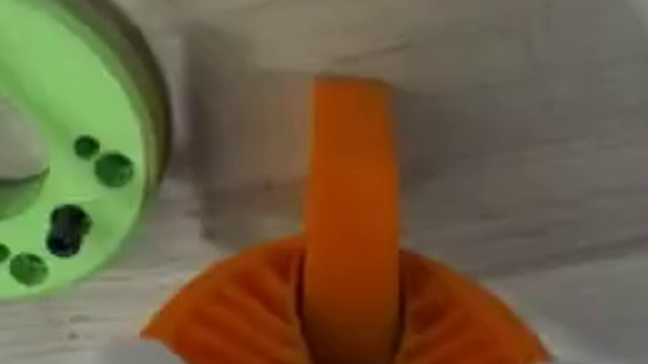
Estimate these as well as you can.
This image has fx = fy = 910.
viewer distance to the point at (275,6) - 22.6 cm.
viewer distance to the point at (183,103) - 23.7 cm.
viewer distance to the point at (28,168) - 24.3 cm.
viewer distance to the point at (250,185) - 25.0 cm.
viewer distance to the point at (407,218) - 25.6 cm.
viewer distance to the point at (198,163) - 24.6 cm.
